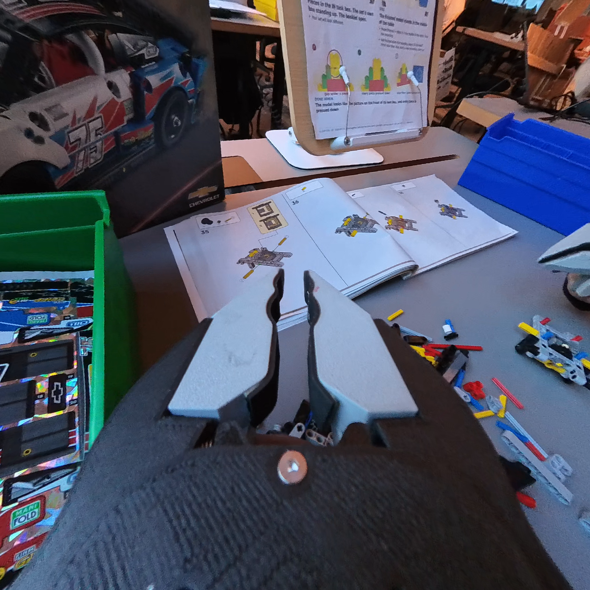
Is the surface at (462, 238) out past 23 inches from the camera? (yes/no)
No
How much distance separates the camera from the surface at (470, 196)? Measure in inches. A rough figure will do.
Roughly 20 inches.
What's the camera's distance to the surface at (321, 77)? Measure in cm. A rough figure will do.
Depth: 34 centimeters.
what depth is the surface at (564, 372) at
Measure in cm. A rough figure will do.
Somewhere near 25 centimeters.
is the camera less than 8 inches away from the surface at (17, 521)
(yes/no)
Yes
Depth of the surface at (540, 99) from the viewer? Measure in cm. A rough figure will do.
Estimated at 74 centimeters.
